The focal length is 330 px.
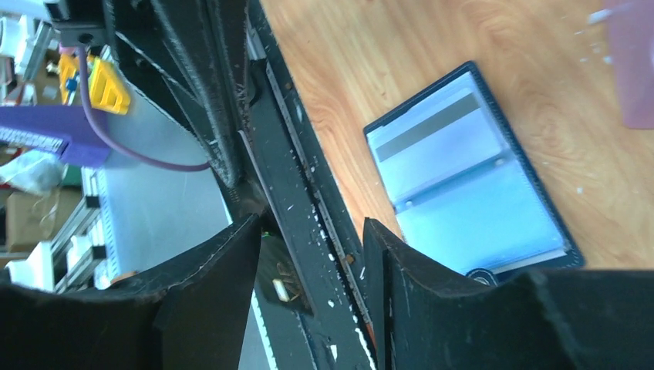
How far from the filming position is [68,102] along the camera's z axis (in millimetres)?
696

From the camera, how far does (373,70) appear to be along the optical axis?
0.298 metres

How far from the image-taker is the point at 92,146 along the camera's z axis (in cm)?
64.4

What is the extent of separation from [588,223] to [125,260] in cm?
66.5

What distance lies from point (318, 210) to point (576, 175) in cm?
21.1

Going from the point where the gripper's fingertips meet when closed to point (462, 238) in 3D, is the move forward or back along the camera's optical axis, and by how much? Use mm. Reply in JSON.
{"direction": "forward", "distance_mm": 83}

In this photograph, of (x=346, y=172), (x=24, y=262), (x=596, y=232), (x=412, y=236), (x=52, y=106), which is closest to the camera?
(x=596, y=232)

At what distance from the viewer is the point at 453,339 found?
0.148 ft

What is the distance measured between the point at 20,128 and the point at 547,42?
0.769 meters

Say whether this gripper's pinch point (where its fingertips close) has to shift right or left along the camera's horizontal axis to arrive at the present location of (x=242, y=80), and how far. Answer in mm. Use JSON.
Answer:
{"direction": "left", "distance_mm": 27}

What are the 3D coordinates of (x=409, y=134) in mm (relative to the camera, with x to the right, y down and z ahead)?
(68, -38, 261)

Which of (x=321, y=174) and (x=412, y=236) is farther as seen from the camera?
(x=321, y=174)

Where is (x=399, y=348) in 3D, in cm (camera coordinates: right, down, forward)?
(1.4, 3.2, 6.3)

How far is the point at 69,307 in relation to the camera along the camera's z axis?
0.039 metres

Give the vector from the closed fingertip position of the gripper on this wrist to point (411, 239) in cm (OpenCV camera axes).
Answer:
(7.4, 2.6, 10.7)

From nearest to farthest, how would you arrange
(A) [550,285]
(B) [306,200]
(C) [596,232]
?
(A) [550,285] → (C) [596,232] → (B) [306,200]

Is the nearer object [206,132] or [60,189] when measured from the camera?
[206,132]

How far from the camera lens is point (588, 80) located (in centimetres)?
20.3

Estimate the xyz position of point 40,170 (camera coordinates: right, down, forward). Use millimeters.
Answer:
(-2154, -94, 2491)

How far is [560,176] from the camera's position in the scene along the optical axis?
0.685ft

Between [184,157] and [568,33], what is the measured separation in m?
0.455

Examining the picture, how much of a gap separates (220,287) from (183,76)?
0.311 feet

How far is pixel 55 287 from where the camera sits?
765 millimetres

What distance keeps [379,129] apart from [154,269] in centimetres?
22.9

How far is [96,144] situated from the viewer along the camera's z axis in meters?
0.650

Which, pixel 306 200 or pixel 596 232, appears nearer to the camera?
pixel 596 232

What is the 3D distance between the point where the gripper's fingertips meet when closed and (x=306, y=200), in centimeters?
19.2
